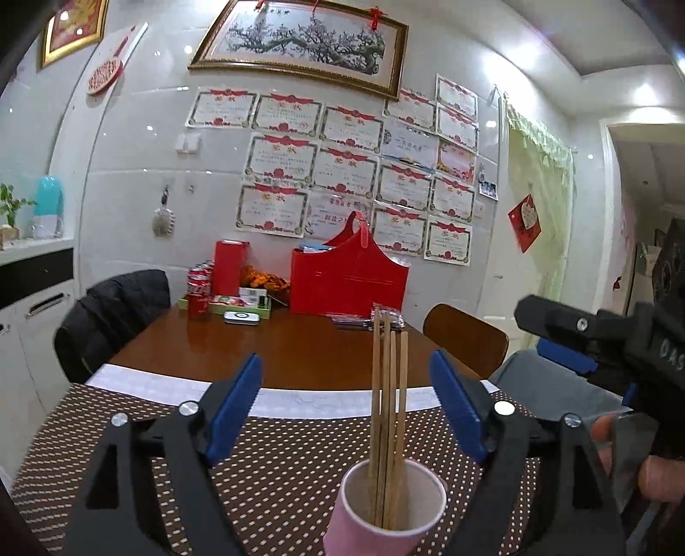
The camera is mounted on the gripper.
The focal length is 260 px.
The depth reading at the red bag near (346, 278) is 89.7 centimeters.
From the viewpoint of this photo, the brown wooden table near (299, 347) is 62.2 centimeters away.
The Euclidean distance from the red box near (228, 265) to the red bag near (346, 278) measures 41.1 centimeters.
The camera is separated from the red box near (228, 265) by 84.3 centimeters.
